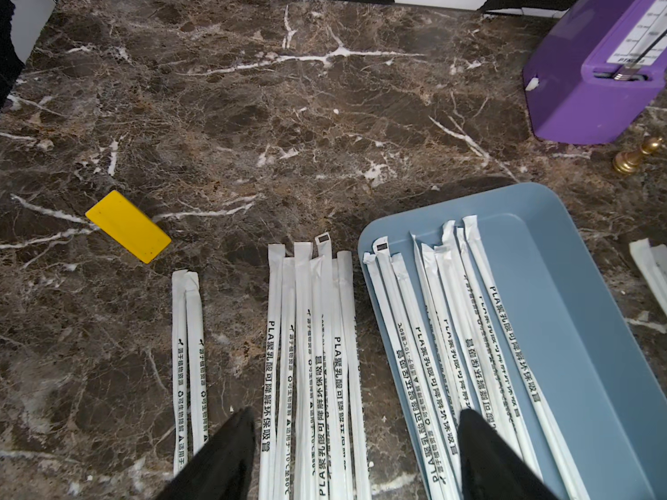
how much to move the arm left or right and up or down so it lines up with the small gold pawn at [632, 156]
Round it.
30 centimetres right and 3 centimetres up.
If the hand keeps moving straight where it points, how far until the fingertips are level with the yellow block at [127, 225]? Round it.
18 centimetres.
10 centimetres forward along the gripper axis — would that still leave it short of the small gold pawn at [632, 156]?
Yes.
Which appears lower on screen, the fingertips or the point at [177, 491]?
The point at [177, 491].
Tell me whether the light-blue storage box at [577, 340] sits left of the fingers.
No.
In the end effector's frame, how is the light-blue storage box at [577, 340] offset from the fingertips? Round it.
20 centimetres right, 9 centimetres down and 14 centimetres forward.
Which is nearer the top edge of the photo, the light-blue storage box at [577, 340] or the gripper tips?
The light-blue storage box at [577, 340].
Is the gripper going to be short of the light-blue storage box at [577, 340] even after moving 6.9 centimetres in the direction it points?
Yes.
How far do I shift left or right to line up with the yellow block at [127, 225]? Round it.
19 centimetres left.
